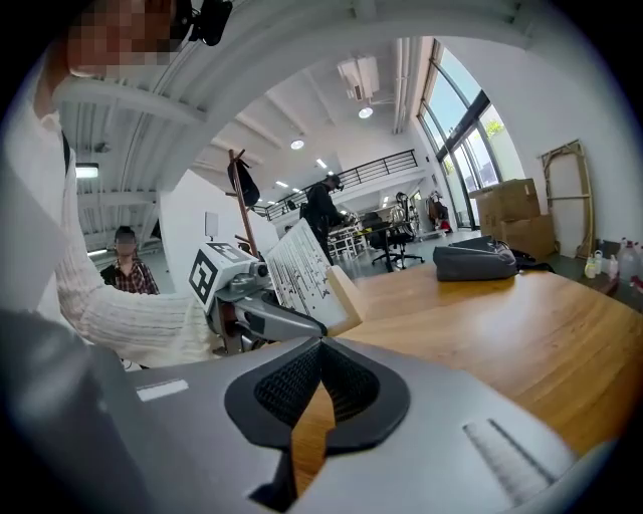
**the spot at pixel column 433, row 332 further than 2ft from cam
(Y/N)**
N

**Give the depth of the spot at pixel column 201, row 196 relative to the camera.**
8.7ft

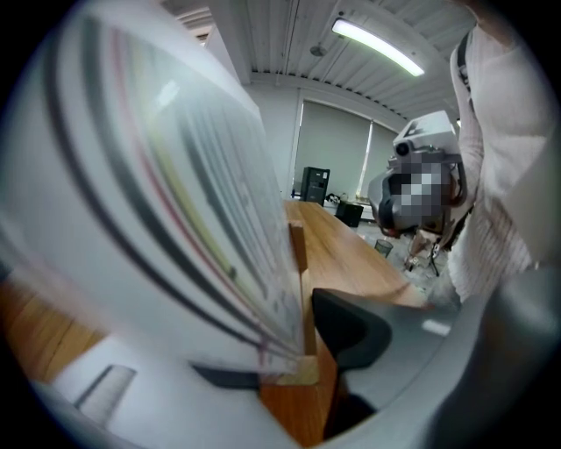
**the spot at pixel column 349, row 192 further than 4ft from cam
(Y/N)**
Y

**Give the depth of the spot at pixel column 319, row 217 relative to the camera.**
1.7ft

